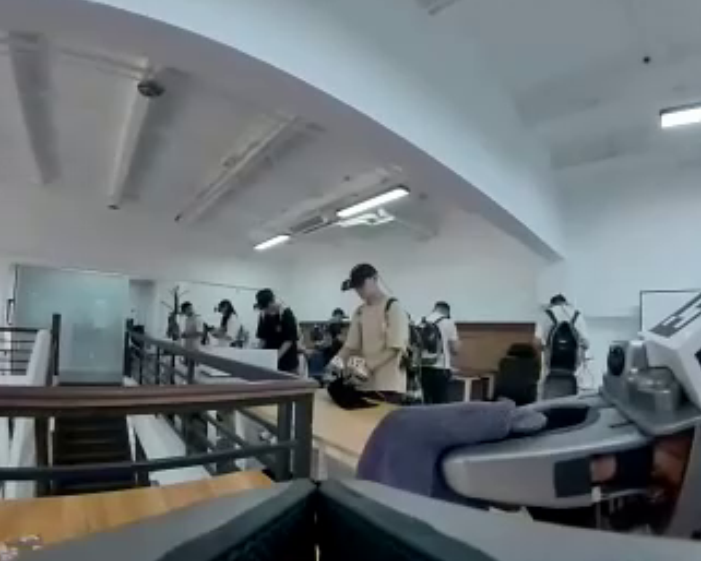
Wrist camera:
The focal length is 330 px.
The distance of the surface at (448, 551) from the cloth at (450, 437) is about 0.11 metres.
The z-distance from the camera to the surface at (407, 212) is 4.62 metres.
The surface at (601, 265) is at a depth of 3.24 metres.
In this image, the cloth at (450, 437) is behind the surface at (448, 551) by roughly 0.10 metres.
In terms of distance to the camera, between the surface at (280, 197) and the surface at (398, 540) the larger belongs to the surface at (280, 197).
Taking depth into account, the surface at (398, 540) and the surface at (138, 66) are 3.17 metres apart.
